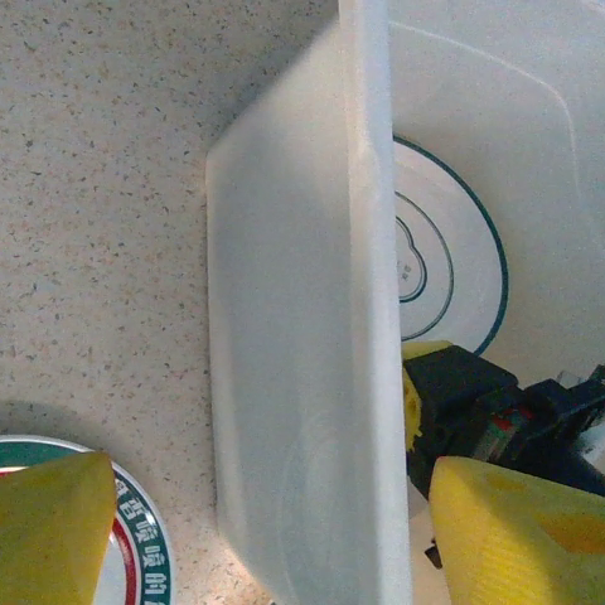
Which way to the bin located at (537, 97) from the tool tip, left or right?
a: right
b: left
Answer: a
Which way to the green-rimmed plate located at (136, 576) from the tool tip, left or right?
a: left
b: right
Answer: a
Robot self-check: advance 60 centimeters in gripper direction; still short of the bin?
a: No
b: Yes
Answer: a
